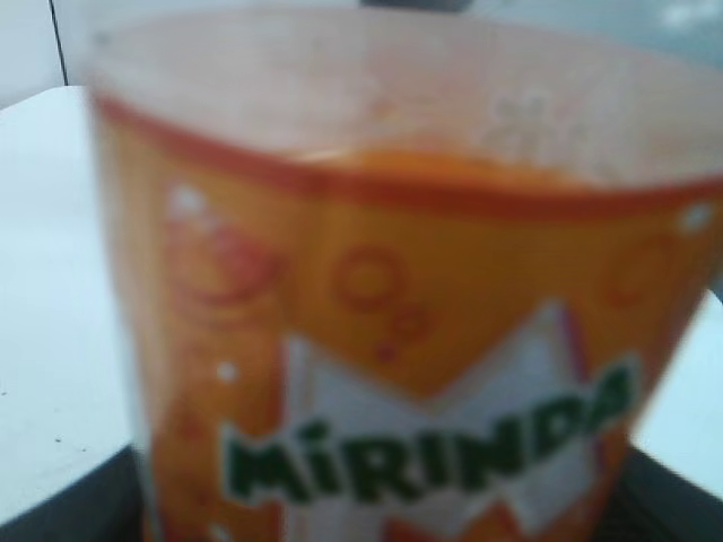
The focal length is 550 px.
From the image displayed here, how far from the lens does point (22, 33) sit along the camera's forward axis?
45.7 cm

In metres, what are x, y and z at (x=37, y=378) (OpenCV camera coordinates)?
(-0.124, 0.048, 0.214)

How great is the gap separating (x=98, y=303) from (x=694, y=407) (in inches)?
10.09

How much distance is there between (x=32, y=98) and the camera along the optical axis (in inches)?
18.48

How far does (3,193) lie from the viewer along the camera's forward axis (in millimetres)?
335

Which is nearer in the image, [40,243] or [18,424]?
[18,424]

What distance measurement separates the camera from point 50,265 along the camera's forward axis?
0.907ft

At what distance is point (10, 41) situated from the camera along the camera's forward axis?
45.7 centimetres

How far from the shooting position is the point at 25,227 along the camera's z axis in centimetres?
30.5

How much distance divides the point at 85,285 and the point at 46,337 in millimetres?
37

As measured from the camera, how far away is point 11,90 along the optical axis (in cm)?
47.2

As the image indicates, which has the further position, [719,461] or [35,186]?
[35,186]

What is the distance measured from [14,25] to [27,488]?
418 mm

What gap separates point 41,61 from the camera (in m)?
0.466

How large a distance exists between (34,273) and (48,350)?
6.1cm

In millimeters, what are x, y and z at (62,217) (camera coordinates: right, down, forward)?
(-168, -20, 316)
